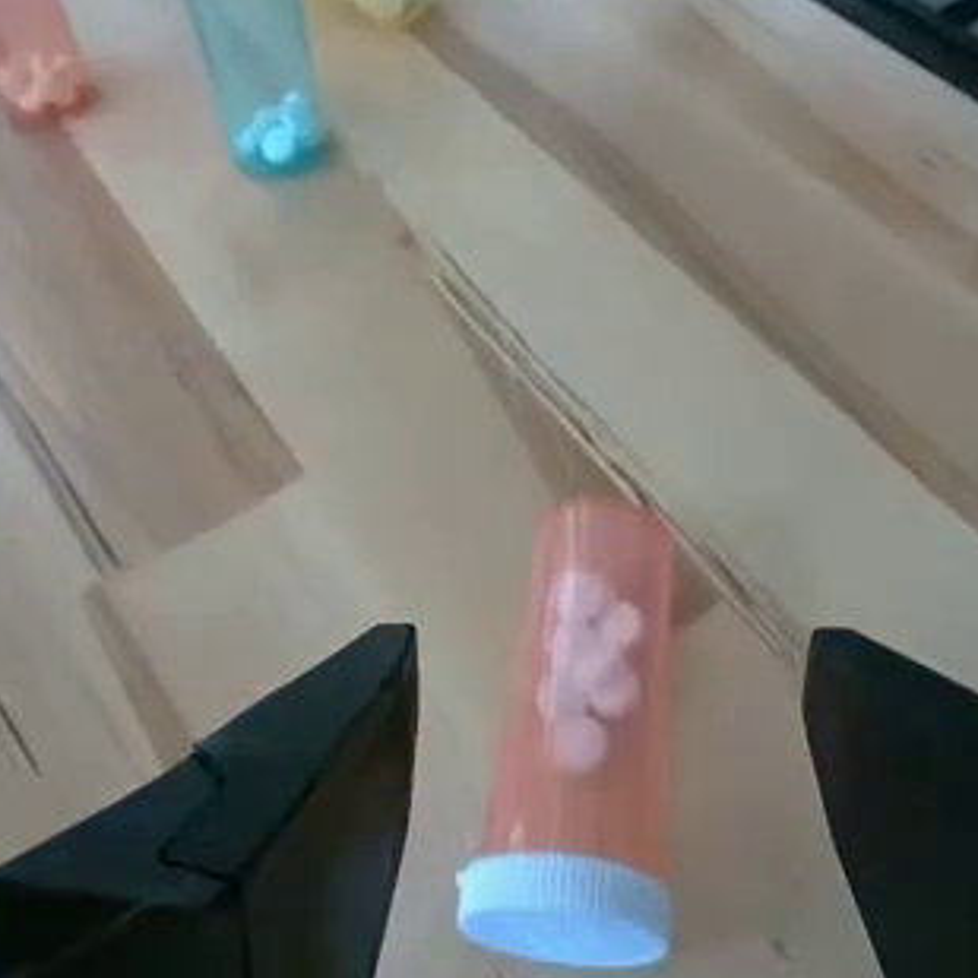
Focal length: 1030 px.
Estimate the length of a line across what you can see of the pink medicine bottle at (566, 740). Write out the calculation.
True span ≈ 6.6 cm
Edge pixels: (566, 504), (566, 963)
Span in pixels = 963 - 504 = 459 px
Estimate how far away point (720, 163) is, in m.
0.233
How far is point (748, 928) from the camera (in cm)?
14.1
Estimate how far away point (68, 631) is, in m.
0.169
